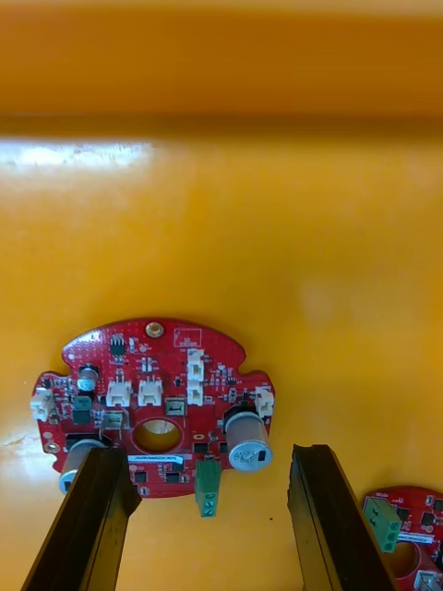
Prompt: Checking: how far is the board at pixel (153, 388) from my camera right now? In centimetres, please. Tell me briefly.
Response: Roughly 13.1 cm from the viewpoint.

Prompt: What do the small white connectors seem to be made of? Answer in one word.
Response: plastic

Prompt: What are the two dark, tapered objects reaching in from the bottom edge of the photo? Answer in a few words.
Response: gripper fingers

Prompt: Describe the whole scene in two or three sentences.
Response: Two red circuit boards lie on a glossy yellow-orange surface, one in full view at the lower left and the other cut off at the bottom right corner. The full board has a round hole, white connectors, a green terminal block and silver cylindrical parts. Two dark gripper fingers reach in from the bottom of the photo.

